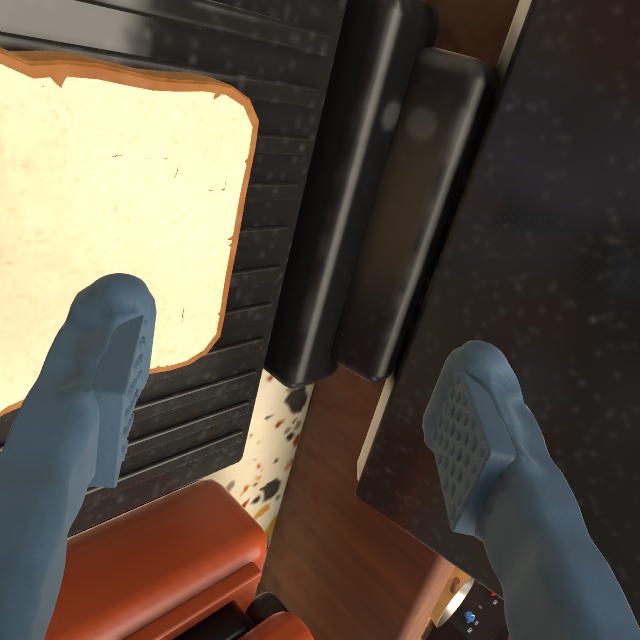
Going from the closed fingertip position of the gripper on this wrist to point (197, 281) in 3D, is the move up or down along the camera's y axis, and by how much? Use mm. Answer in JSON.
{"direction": "up", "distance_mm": 24}

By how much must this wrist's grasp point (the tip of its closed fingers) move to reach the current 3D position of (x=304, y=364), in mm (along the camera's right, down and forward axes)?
(-2, 11, 136)

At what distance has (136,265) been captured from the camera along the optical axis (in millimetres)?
171

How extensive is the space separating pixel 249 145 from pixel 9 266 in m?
0.079

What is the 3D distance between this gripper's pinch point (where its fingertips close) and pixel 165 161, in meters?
0.073

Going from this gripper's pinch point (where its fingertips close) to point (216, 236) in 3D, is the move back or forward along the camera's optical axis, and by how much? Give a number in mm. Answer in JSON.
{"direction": "forward", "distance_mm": 53}

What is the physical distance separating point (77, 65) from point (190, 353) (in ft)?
0.340

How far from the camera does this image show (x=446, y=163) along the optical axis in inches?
8.82

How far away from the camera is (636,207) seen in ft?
0.617

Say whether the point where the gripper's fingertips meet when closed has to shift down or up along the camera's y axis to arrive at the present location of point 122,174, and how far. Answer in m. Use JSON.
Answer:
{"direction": "up", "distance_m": 0.051}

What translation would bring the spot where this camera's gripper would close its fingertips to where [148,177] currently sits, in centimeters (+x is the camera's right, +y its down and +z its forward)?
(-4.4, -5.1, 2.5)

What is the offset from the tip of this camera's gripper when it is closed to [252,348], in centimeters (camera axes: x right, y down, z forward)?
(-2.5, 0.2, 11.6)

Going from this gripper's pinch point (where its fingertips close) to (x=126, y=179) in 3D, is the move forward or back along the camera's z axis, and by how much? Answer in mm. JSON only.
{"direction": "forward", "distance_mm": 20}

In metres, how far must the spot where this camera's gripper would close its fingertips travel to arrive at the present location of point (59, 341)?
0.054

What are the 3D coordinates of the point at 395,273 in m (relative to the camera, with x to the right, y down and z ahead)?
(0.033, -0.021, 0.248)

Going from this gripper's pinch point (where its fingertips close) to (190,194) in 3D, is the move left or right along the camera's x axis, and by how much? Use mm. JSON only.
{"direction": "left", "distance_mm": 35}

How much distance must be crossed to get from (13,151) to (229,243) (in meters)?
0.075

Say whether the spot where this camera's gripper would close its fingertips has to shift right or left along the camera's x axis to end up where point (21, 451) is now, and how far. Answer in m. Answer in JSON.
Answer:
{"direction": "left", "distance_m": 0.037}

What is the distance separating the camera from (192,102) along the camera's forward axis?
15.8cm

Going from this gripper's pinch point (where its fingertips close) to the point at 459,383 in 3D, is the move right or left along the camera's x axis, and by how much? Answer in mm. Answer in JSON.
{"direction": "right", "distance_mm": 37}
